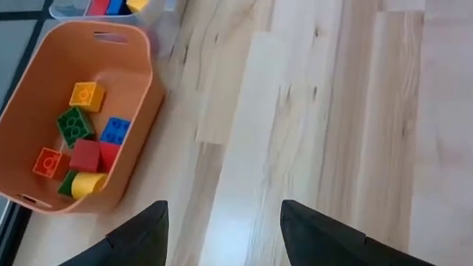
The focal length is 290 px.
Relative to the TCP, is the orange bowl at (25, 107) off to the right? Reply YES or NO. NO
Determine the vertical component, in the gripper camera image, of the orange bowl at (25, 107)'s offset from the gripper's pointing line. 0.4 cm up relative to the gripper axis.
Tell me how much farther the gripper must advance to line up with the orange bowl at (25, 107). 23.5 cm more.
